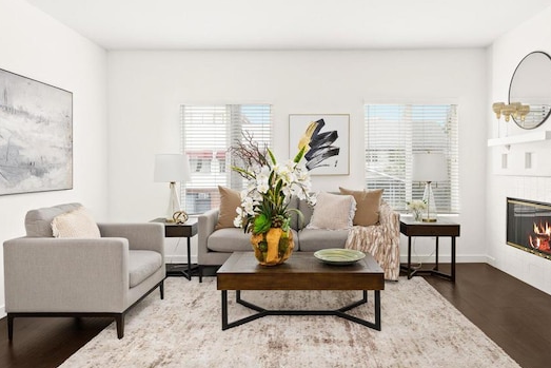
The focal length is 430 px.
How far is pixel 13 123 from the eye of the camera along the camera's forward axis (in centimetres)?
374

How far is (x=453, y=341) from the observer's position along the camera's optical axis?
2935mm

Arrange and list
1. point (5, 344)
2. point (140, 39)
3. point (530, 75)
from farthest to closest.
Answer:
point (140, 39), point (530, 75), point (5, 344)

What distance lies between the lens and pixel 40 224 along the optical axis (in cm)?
326

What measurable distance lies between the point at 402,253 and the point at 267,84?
108 inches

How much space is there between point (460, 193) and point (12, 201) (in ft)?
16.1

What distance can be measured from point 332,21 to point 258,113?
1.60 metres

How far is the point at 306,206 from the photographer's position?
515 cm

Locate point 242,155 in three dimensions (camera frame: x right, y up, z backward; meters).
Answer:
(-0.41, 0.36, -5.49)

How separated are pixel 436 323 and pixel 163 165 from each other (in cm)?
317

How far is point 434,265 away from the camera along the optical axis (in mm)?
5356

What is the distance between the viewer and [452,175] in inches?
216

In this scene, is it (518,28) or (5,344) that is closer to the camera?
(5,344)

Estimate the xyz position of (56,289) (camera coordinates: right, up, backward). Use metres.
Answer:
(-1.51, -0.73, -3.06)

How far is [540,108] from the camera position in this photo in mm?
4127

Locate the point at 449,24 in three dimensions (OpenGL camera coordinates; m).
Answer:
(1.83, 1.67, -4.49)

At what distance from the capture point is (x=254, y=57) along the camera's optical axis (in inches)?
217

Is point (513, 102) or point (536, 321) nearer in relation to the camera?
point (536, 321)

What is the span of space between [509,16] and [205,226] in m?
3.75

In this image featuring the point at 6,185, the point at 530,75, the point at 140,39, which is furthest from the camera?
the point at 140,39

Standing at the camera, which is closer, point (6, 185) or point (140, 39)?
point (6, 185)

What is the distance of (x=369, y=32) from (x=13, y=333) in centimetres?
430

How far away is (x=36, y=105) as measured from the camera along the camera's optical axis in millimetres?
4071
